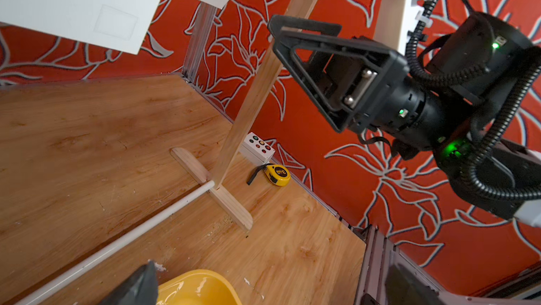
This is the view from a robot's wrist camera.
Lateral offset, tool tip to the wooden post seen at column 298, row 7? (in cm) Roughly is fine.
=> 3 cm right.
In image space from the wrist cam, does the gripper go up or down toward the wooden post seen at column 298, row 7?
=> Up.
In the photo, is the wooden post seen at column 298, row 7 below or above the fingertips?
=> Above.
